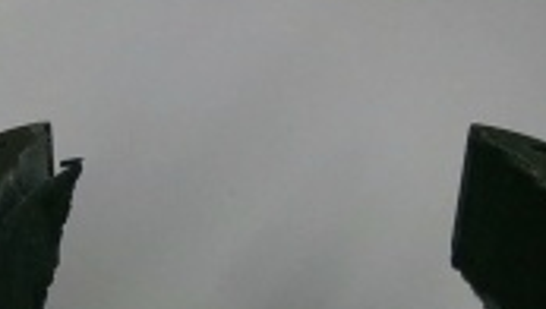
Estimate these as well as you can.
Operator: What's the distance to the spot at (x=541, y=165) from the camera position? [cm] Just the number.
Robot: 9.0
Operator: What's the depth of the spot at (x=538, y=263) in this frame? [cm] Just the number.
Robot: 8.7
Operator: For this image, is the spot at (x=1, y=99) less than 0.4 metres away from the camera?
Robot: yes
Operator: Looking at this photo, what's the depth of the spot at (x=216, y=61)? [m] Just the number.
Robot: 0.221
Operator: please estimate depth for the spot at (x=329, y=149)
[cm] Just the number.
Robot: 20.7
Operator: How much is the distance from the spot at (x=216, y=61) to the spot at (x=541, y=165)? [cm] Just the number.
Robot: 14.4
